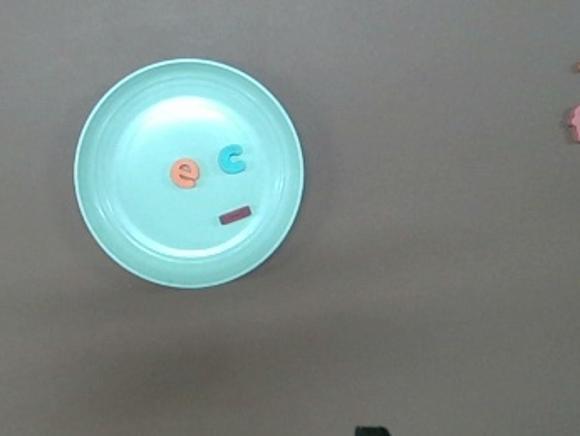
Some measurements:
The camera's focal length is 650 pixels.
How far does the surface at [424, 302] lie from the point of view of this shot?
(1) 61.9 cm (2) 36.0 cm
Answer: (1)
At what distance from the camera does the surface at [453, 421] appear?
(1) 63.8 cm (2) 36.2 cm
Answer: (1)
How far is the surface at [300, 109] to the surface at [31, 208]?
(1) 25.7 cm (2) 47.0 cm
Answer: (1)
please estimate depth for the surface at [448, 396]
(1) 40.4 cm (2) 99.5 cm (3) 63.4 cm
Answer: (3)
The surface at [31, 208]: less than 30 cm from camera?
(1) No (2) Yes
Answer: (1)
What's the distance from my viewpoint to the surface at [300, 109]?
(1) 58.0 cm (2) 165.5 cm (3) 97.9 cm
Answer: (1)
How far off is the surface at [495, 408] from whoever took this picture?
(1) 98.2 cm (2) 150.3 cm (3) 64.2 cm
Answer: (3)
